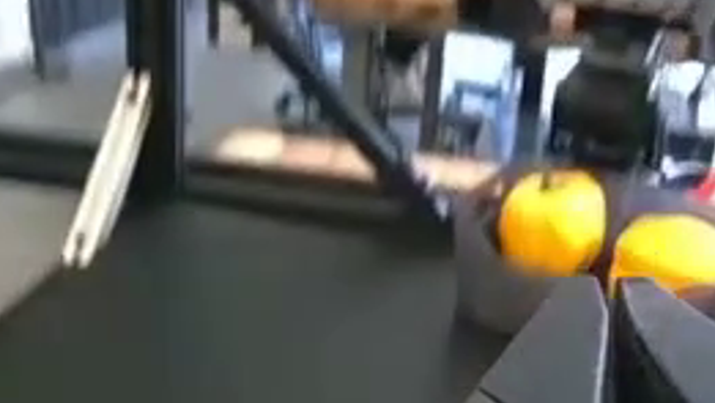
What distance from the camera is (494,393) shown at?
7.3 centimetres

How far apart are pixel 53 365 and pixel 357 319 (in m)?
0.183

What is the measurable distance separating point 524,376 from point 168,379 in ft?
1.641

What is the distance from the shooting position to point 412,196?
72.7 centimetres

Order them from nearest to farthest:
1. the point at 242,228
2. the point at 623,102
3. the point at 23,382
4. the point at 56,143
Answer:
the point at 23,382
the point at 623,102
the point at 242,228
the point at 56,143

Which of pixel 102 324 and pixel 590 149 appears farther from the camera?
pixel 590 149

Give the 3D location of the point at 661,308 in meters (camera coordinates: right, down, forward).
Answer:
(0.032, 0.011, 0.090)

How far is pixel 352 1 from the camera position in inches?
69.88

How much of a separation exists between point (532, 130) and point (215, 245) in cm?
254.0

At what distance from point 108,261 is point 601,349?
635mm

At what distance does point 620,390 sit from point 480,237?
1.652ft

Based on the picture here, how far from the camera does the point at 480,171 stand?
874mm

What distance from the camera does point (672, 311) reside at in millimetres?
89

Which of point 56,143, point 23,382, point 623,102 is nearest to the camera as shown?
point 23,382

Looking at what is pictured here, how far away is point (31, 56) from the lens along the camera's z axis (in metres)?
3.894

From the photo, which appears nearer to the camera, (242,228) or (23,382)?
(23,382)

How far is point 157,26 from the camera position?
72.1 centimetres

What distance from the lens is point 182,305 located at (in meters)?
0.631

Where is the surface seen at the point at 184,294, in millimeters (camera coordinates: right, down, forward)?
(-112, 62, 642)

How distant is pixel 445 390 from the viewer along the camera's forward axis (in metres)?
0.547

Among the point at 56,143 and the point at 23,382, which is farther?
the point at 56,143

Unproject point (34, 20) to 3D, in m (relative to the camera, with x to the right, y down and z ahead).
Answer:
(-1.256, -0.727, 3.852)

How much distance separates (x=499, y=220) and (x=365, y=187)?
164 mm
